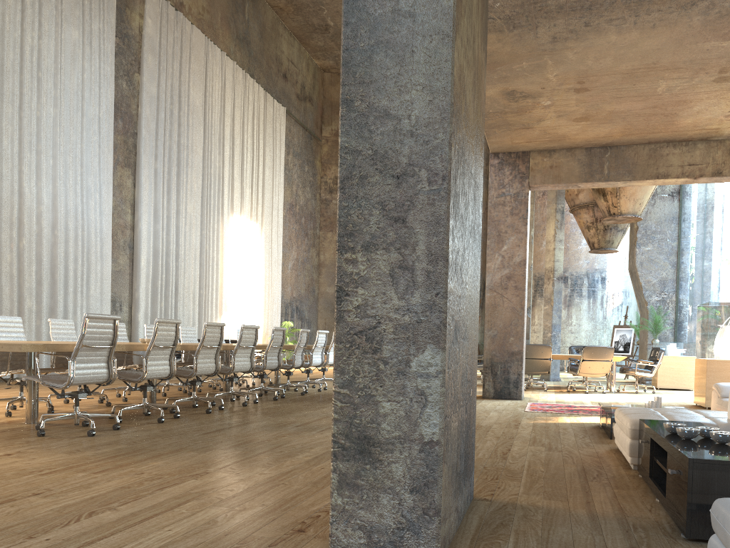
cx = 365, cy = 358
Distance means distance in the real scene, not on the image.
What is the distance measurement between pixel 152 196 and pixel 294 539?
43.4 ft

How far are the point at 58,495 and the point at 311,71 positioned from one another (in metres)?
23.5

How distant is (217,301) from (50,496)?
14.3m

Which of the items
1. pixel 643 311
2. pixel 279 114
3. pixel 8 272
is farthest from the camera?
pixel 279 114

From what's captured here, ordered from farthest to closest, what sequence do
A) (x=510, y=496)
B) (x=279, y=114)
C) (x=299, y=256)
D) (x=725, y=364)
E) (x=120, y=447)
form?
1. (x=299, y=256)
2. (x=279, y=114)
3. (x=725, y=364)
4. (x=120, y=447)
5. (x=510, y=496)

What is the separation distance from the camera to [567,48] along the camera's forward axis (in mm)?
6326

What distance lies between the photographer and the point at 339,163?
246 centimetres

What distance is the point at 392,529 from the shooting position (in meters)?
2.42

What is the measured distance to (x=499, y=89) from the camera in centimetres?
737

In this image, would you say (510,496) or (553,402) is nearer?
(510,496)

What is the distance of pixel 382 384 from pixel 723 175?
8.65 metres

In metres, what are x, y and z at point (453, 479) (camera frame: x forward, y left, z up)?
(2.67, -0.38, -0.52)

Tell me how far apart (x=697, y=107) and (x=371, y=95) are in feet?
23.1

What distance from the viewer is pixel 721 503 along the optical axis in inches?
81.0

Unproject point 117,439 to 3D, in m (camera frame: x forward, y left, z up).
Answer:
(5.10, 2.02, -0.65)

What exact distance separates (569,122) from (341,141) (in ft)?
22.9

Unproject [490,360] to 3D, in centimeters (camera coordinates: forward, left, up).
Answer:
(988, -197, -3)

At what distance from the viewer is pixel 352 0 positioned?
7.98ft

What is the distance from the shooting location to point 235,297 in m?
18.2

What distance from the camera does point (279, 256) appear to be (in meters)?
21.0

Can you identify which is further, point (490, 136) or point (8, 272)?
point (8, 272)

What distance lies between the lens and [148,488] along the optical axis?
347cm

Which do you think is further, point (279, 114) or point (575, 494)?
point (279, 114)
